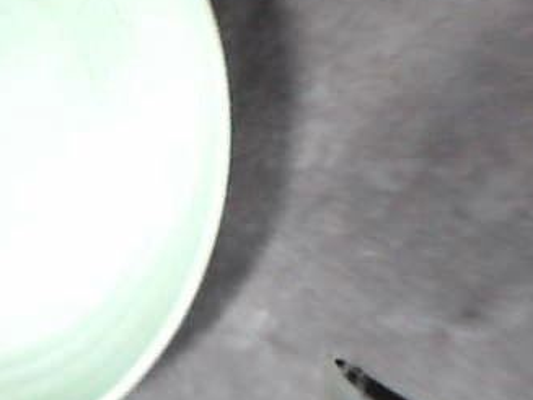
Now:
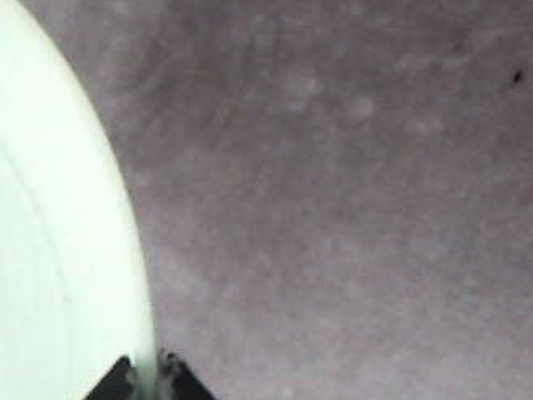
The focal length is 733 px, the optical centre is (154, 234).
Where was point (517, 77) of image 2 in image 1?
out of view
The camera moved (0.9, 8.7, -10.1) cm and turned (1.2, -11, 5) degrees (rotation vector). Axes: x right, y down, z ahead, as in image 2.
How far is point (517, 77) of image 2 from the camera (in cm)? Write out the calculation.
Same point in image 1: out of view, so can't triangulate
Estimated depth ~ 26.9 cm
